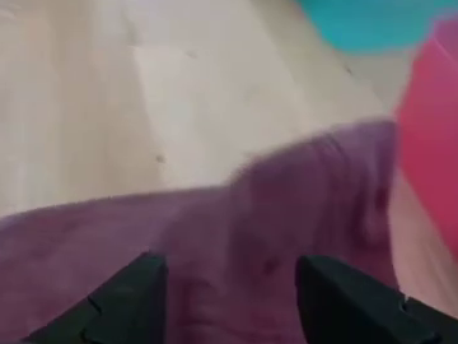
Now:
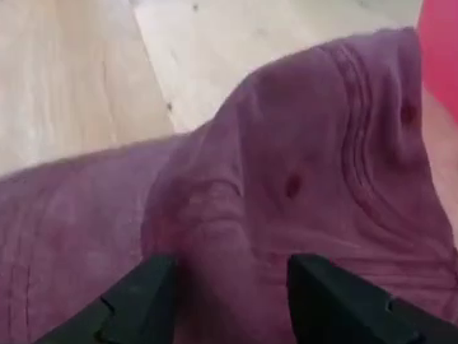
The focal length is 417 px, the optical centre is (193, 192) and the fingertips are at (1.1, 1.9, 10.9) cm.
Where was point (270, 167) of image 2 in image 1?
[253, 248]
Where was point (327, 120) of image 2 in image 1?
[308, 209]
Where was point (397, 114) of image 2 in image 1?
[370, 204]
